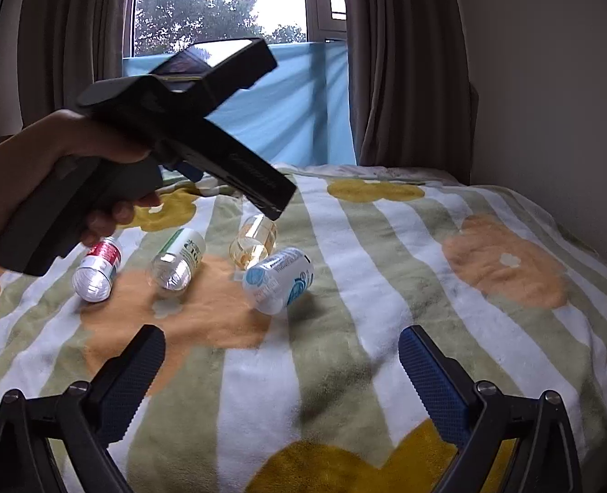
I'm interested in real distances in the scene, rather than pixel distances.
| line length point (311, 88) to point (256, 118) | 10.6 in |
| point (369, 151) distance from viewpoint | 42.2 in |
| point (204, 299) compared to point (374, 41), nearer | point (204, 299) |
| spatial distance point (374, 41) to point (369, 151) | 18.0 in |
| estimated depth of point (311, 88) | 41.5 in |
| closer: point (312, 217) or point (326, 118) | point (312, 217) |
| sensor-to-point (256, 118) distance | 42.2 in |
